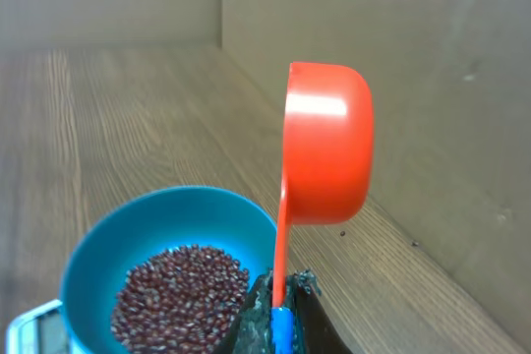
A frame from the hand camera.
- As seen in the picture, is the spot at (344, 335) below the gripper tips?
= yes
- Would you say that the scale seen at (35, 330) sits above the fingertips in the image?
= no
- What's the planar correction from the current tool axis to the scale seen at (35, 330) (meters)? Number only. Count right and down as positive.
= -0.225, 0.169
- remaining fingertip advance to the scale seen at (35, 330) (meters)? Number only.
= 0.123
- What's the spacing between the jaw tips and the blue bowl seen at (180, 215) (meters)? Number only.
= 0.254
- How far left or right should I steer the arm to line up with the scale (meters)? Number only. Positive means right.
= -0.225
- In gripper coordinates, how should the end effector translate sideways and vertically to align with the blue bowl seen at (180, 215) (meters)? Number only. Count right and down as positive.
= -0.113, 0.100
